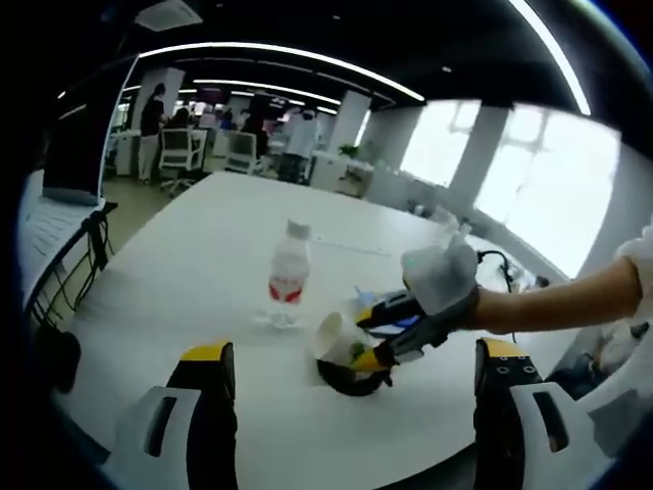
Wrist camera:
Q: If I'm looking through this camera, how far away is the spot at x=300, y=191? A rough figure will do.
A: approx. 39 in
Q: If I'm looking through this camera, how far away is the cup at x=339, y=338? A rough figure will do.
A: approx. 10 in
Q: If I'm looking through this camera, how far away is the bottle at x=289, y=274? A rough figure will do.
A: approx. 11 in
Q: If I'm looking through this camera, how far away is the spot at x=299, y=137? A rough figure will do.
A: approx. 96 in
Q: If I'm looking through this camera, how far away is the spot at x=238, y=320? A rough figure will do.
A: approx. 12 in
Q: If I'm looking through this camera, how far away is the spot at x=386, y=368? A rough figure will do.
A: approx. 9 in
